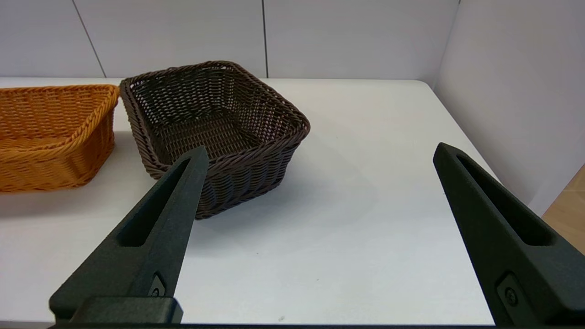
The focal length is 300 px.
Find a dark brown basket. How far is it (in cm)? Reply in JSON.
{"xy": [202, 104], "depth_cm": 53.5}
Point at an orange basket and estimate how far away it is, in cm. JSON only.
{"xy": [55, 118], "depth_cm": 49.5}
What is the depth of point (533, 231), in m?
0.08
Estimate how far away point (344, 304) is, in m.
0.30
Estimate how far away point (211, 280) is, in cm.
31.7
